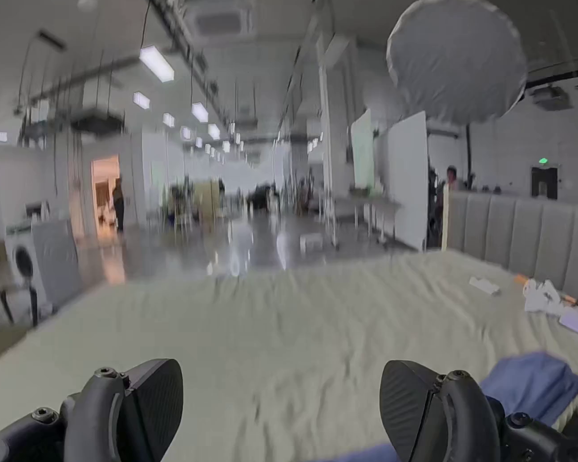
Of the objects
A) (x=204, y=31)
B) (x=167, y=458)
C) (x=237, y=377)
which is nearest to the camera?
(x=167, y=458)

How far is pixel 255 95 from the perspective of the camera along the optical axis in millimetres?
7795

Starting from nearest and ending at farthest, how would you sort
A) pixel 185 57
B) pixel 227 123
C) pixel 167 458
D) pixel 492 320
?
pixel 167 458
pixel 492 320
pixel 185 57
pixel 227 123

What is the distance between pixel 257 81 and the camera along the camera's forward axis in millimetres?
7652

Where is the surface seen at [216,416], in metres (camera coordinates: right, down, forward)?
(-0.128, 0.331, 0.359)

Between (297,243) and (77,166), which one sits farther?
(77,166)

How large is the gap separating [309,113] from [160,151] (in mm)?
4853

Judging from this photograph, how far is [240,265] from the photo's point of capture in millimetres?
3234

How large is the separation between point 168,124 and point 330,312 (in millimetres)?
8113

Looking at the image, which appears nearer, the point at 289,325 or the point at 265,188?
the point at 289,325

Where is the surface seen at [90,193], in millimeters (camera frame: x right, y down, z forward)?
(-5829, -1224, 5965)

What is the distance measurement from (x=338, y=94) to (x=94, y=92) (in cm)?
682.7

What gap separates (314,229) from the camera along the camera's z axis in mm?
5464

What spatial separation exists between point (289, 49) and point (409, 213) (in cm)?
609.7

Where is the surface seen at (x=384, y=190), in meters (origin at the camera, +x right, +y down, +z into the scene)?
(1.611, -0.696, 4.064)

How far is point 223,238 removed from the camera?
507.2cm

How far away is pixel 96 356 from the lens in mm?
494

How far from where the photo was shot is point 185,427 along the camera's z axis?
32.6 centimetres

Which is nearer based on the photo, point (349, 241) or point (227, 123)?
point (349, 241)

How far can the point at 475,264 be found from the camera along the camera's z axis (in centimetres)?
104.1

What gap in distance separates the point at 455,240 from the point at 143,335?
61.53 inches

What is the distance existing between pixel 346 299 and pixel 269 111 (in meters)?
8.33

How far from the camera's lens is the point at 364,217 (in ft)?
17.22
